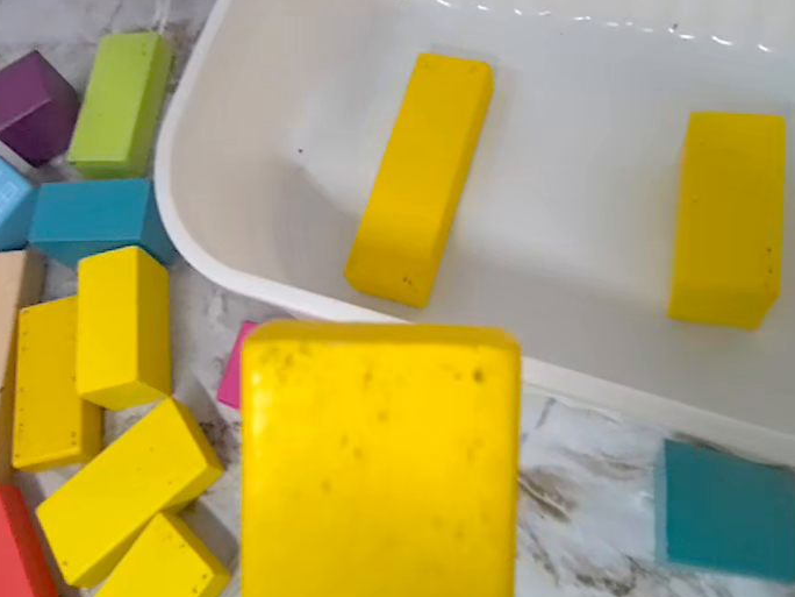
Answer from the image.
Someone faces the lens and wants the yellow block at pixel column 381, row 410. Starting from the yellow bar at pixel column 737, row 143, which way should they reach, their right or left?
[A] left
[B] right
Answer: [B]
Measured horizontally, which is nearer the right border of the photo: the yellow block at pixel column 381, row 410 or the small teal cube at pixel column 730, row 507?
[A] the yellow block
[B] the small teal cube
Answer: [B]
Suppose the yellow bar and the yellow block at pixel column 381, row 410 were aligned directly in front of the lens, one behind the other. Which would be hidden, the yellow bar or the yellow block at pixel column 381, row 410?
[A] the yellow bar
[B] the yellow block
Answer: [A]
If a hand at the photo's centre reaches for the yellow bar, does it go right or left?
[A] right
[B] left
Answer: [A]
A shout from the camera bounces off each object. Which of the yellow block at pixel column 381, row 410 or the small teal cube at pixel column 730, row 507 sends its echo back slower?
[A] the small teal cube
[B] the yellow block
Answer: [A]
